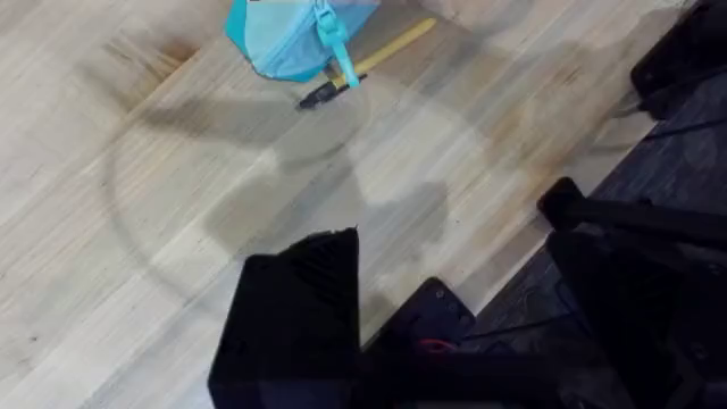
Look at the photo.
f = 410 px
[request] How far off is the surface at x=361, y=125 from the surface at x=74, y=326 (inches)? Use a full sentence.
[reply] A string stretched from the surface at x=74, y=326 to the surface at x=361, y=125 would measure 11.4 in.
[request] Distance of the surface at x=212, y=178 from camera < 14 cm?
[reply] nope
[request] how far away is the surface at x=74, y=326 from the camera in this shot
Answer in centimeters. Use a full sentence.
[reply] The surface at x=74, y=326 sits 33.3 cm from the camera.
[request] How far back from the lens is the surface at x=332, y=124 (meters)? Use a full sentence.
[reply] The camera sees the surface at x=332, y=124 at a depth of 0.364 m.
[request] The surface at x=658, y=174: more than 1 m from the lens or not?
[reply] yep
